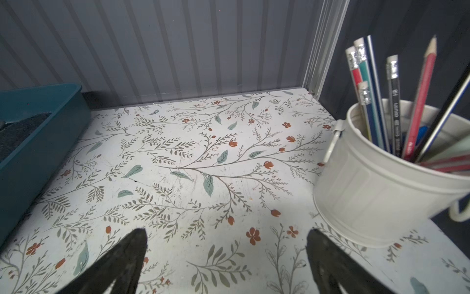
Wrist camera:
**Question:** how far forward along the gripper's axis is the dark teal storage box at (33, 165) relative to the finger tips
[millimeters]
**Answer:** 129 millimeters.

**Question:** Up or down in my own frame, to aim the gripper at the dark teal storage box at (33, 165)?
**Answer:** Down.

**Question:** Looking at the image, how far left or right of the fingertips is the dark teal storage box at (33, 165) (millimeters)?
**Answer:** Left by 275 millimeters.

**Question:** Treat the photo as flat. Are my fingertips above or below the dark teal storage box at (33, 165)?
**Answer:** Below.

